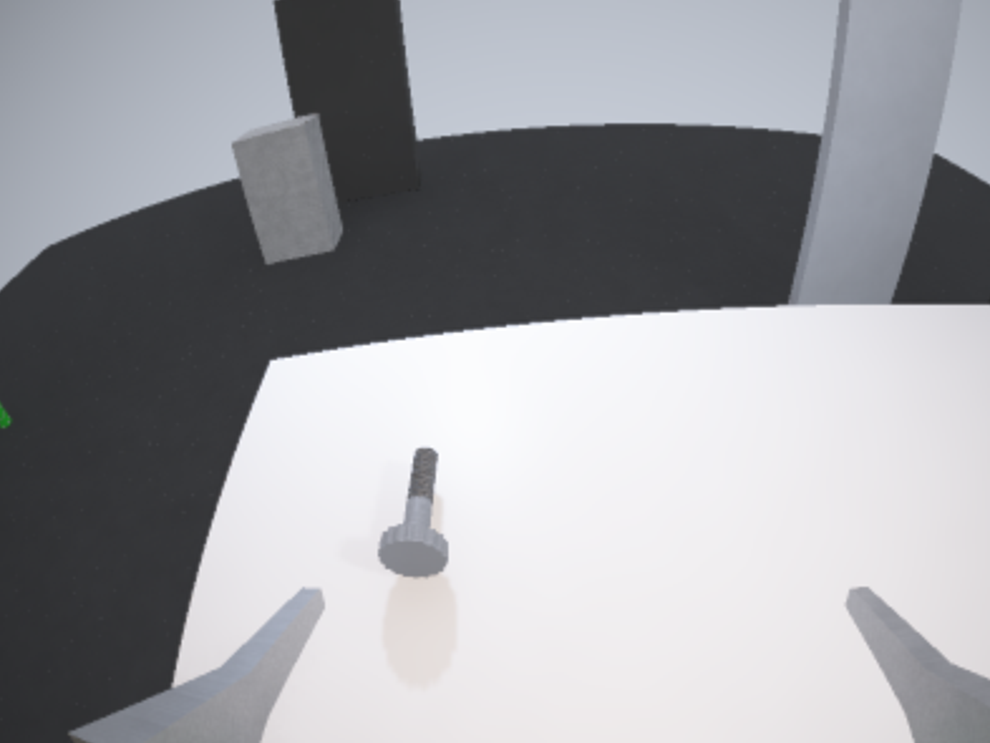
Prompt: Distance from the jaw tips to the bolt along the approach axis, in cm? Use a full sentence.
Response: The approach-axis offset between the TCP and the bolt is 15.4 cm.

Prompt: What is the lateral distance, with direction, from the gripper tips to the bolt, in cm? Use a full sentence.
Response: The left/right displacement of the bolt relative to the tool tip is 8.2 cm to the left.

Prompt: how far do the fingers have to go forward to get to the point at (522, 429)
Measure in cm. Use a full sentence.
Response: The gripper's remaining advance to be level with the point at (522, 429) is 27.7 cm.

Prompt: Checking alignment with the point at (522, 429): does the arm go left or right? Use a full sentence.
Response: From the hand's current position, the point at (522, 429) is to the left.

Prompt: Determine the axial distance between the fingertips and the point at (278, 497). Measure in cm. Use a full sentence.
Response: Depth-wise, along the approach, the point at (278, 497) lies in front of the fingers by 22.1 cm.

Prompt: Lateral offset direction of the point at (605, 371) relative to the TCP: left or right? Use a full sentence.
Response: In the photo, the point at (605, 371) is found to the right of the gripper.

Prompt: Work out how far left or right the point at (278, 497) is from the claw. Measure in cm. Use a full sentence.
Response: In the left-right direction, the point at (278, 497) is displaced from the claw by 20.2 cm to the left.

